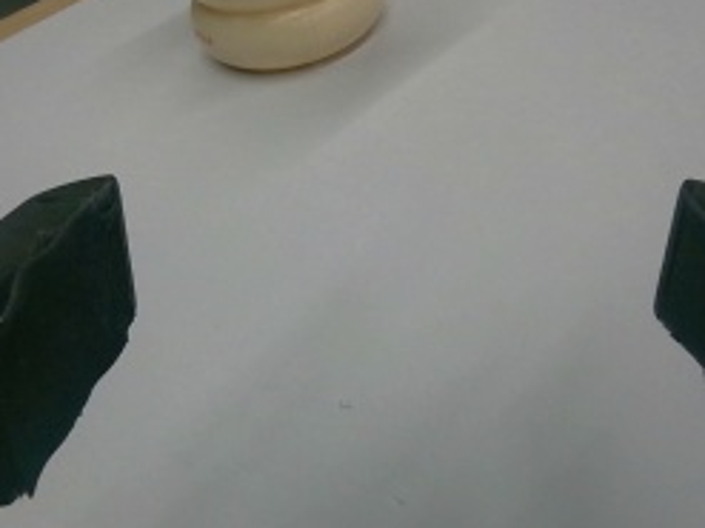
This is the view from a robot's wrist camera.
Of the two, the spot at [612, 27] and the spot at [232, 398], which one is farther back?
Answer: That would be the spot at [612, 27].
Is the spot at [18, 281] nearer the camera than the spot at [32, 526], or is it the reverse?
Answer: The spot at [18, 281] is the nearer one.
The spot at [389, 429] closer than 71 millimetres to the lens?
Answer: No
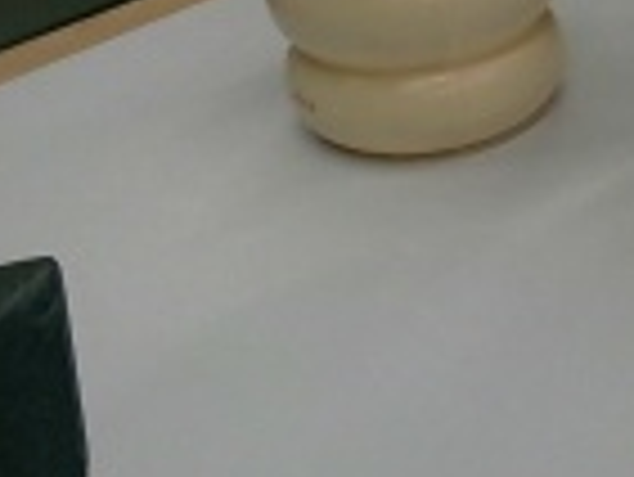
Of the two, the spot at [352, 105] and the spot at [325, 308], which one is farther back?
Answer: That would be the spot at [352, 105].
Is the spot at [460, 254] nearer the camera than the spot at [20, 402], or is it the reverse?
Answer: The spot at [20, 402] is the nearer one.
The spot at [568, 402] closer than 100 millimetres to the lens?
Answer: No
